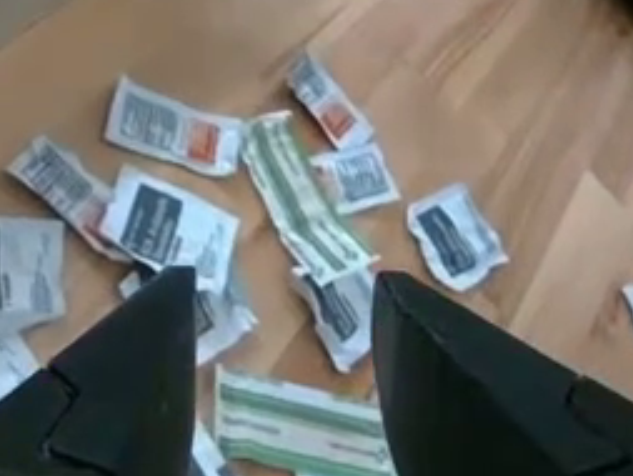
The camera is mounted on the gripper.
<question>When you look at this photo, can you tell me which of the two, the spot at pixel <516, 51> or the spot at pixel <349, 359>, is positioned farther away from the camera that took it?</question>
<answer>The spot at pixel <516, 51></answer>
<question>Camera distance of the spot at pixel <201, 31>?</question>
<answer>39.2 centimeters</answer>
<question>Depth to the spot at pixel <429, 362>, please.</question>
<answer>8.8 centimeters</answer>
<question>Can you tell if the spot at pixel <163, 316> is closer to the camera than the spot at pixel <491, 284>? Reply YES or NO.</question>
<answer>YES</answer>
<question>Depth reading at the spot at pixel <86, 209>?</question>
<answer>31.8 centimeters</answer>
